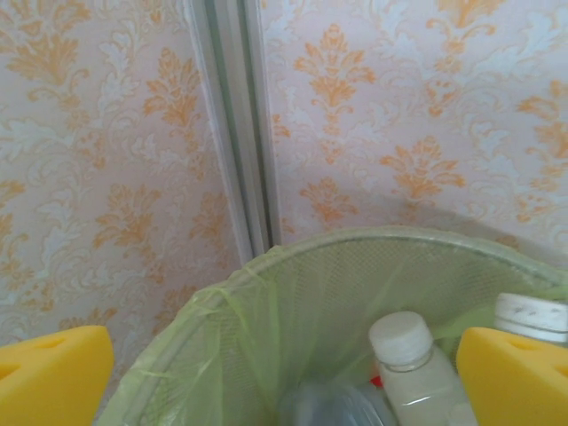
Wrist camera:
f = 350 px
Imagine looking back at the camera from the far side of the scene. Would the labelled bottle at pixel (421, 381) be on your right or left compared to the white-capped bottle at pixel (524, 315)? right
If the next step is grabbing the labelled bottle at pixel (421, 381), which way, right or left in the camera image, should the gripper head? right
